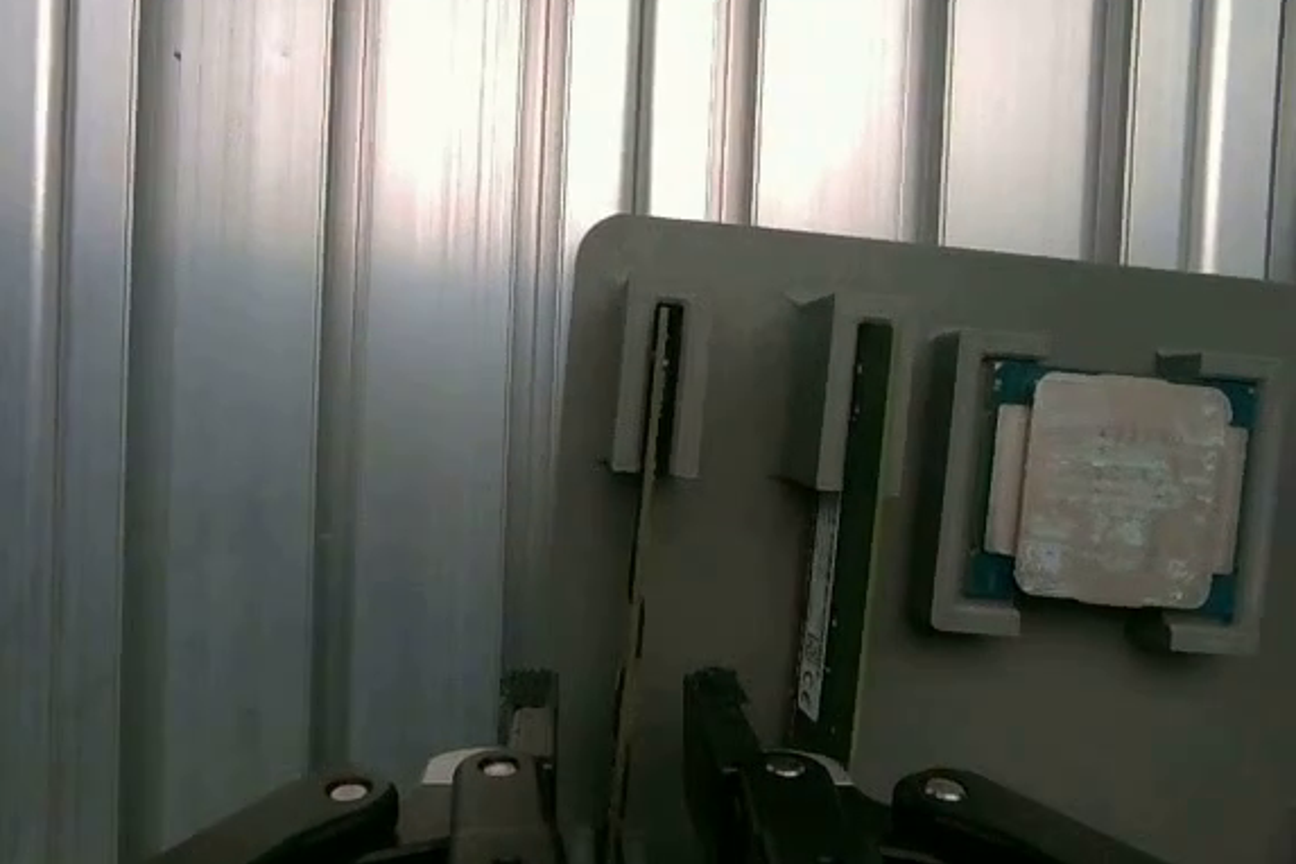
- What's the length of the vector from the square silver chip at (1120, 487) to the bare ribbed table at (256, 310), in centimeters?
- 17.1 centimeters
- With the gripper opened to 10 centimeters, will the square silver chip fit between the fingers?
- Yes
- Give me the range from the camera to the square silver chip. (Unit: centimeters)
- 16.4 centimeters
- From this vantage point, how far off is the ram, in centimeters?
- 15.9 centimeters
